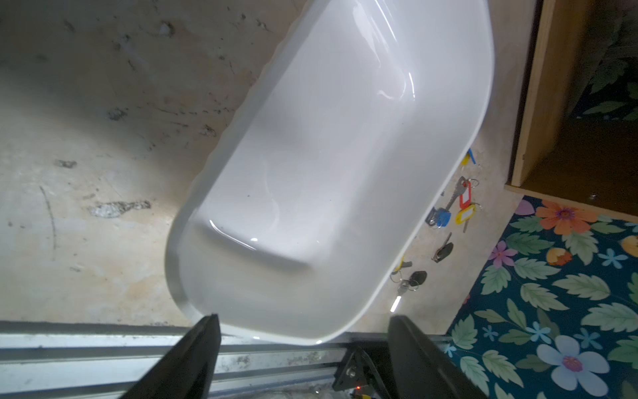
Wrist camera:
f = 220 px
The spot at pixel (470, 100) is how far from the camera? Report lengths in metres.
0.17 m or so.
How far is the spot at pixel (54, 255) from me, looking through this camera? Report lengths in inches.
The depth is 5 in.
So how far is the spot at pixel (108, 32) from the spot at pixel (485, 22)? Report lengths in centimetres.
roughly 22 cm
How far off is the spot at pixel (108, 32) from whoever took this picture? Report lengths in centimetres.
The spot at pixel (108, 32) sits about 11 cm away.
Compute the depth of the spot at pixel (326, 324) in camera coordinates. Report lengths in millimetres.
Looks like 170 mm.
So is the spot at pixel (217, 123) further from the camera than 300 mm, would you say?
no
